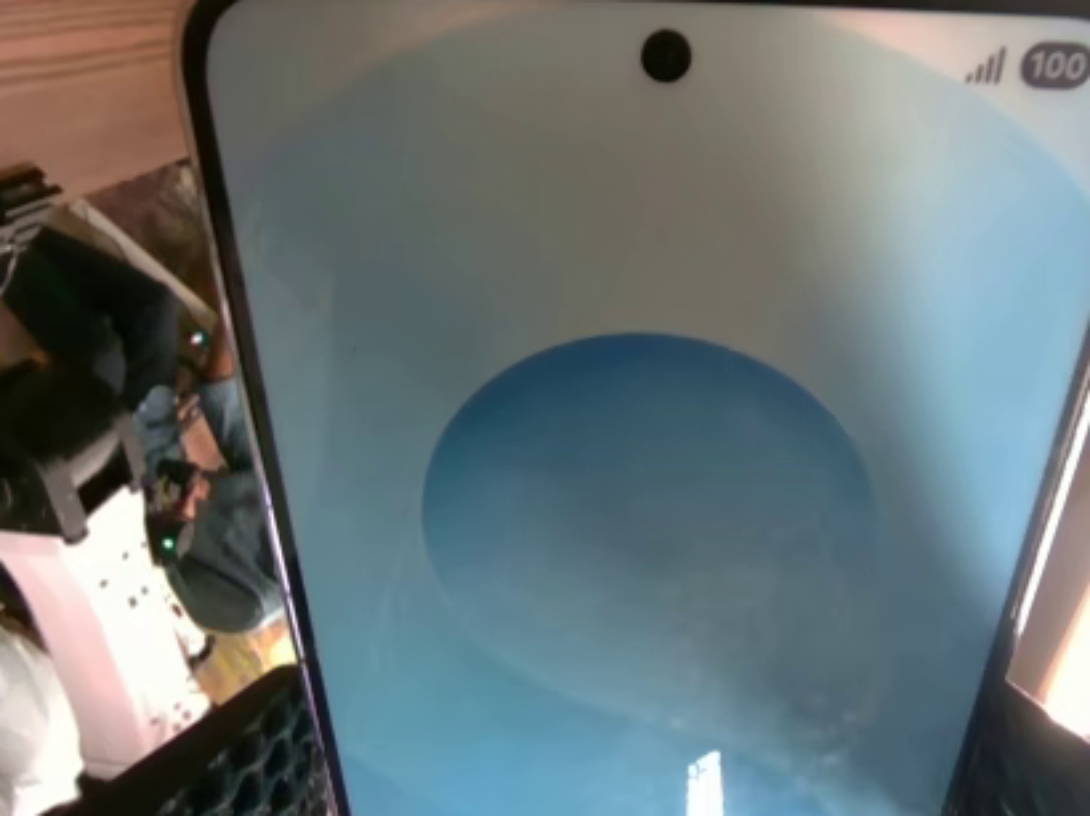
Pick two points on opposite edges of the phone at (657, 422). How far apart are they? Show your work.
Real size ≈ 6.9 cm
Endpoints: (251, 422), (1086, 422)
Apparent size = 1086 − 251 = 835 px
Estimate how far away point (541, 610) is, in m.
0.080
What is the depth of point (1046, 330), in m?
0.066
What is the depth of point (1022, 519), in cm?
7.4
